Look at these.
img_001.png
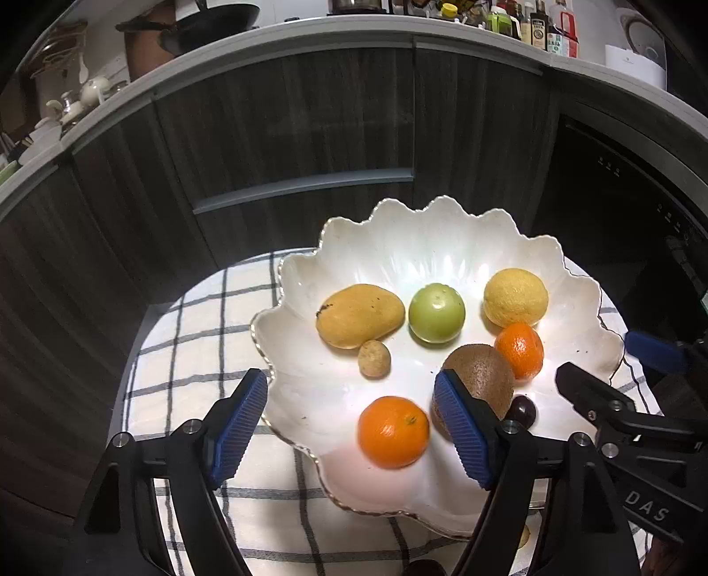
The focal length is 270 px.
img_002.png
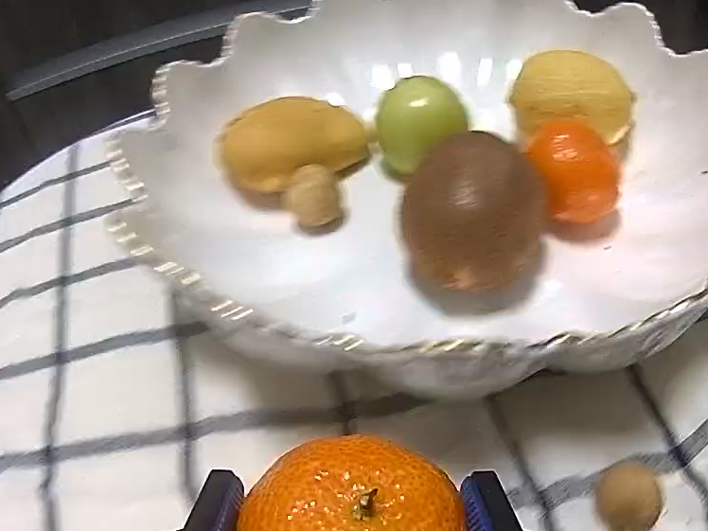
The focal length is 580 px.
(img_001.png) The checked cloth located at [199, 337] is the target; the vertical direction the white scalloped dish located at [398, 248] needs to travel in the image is down.
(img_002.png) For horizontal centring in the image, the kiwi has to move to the left.
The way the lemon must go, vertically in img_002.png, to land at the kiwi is down.
